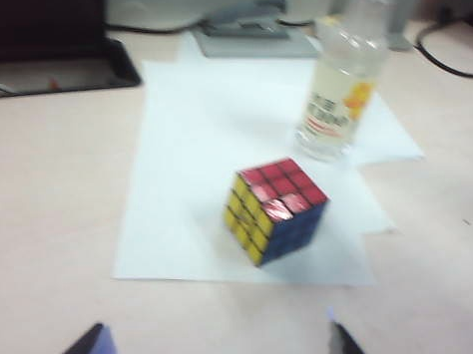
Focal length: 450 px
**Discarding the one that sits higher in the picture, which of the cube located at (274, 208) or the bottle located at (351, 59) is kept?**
the cube

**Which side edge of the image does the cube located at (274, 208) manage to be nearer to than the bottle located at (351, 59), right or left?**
left

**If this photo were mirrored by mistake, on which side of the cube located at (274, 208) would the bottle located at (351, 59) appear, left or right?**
left

